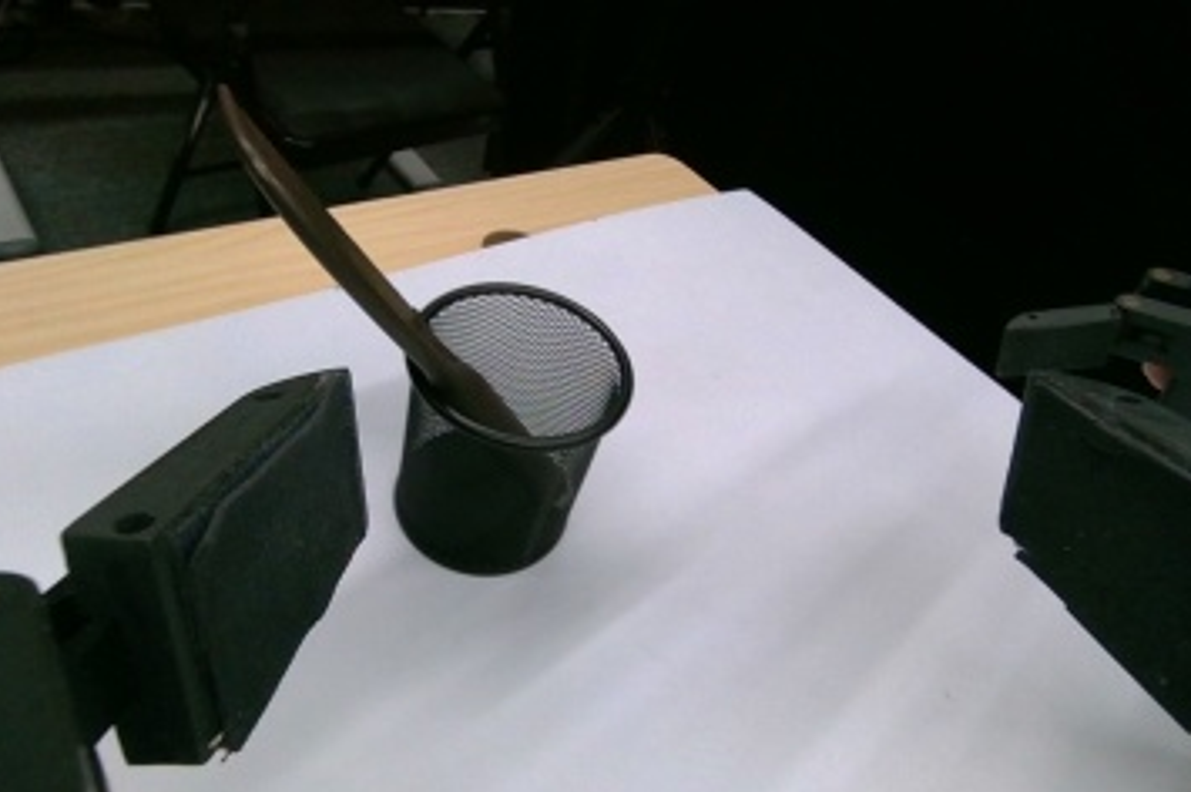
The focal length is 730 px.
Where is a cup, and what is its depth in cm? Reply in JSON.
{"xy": [488, 484], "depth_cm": 28.1}
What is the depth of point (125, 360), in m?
0.347
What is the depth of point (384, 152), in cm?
105.5
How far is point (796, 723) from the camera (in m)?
0.324
